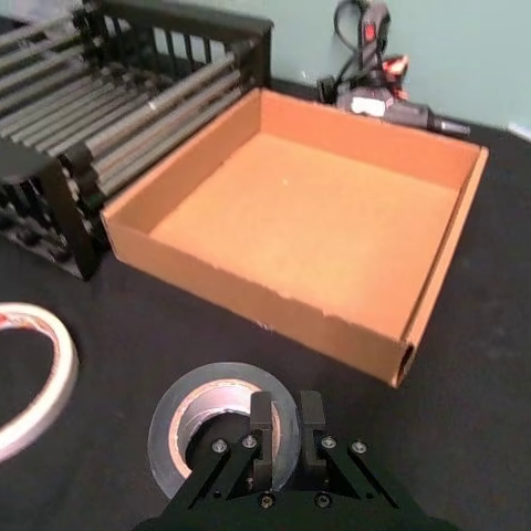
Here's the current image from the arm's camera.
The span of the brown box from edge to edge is 20cm.
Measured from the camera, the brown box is 33cm away.
